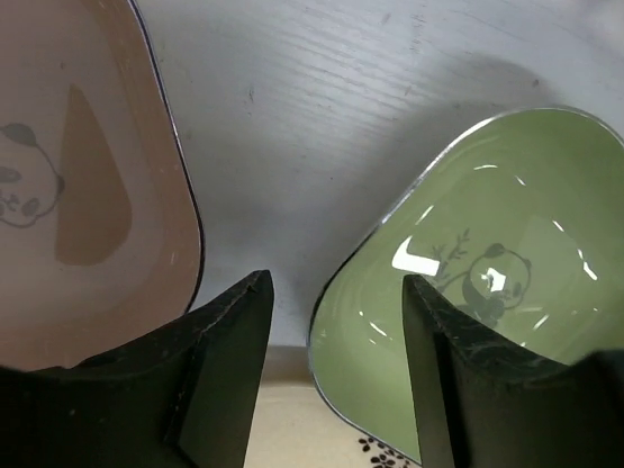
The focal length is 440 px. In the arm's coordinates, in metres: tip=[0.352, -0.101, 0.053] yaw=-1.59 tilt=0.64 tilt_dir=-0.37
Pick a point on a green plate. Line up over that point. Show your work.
Green plate: at (535, 223)
Where the gripper would land: (318, 251)
Offset right in the image ≈ 0.098 m
Offset up in the image ≈ 0.007 m
Image right, in the arm's axes = (cos(yaw), sin(yaw)) = (cos(-1.59), sin(-1.59)) = (-0.019, -1.000)
Image up, in the arm's axes = (-sin(yaw), cos(yaw)) = (1.000, -0.019)
Move = offset right * image right + offset up * image up = 0.098 * (-0.019, -1.000) + 0.007 * (1.000, -0.019) = (0.005, -0.098) m
New position = tip + move = (0.352, -0.101) + (0.005, -0.098) = (0.357, -0.199) m
Length of the move = sqrt(0.005^2 + (-0.098)^2) = 0.098 m
Lined up already (within 0.02 m)? 0.098 >= 0.02, so no
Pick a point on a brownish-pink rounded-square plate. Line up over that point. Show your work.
Brownish-pink rounded-square plate: at (101, 235)
Where the gripper would land: (318, 251)
Offset right in the image ≈ -0.080 m
Offset up in the image ≈ 0.011 m
Image right, in the arm's axes = (cos(yaw), sin(yaw)) = (cos(-1.59), sin(-1.59)) = (-0.019, -1.000)
Image up, in the arm's axes = (-sin(yaw), cos(yaw)) = (1.000, -0.019)
Move = offset right * image right + offset up * image up = -0.080 * (-0.019, -1.000) + 0.011 * (1.000, -0.019) = (0.013, 0.080) m
New position = tip + move = (0.352, -0.101) + (0.013, 0.080) = (0.365, -0.021) m
Length of the move = sqrt(0.013^2 + 0.080^2) = 0.081 m
Lined up already (within 0.02 m)? 0.081 >= 0.02, so no
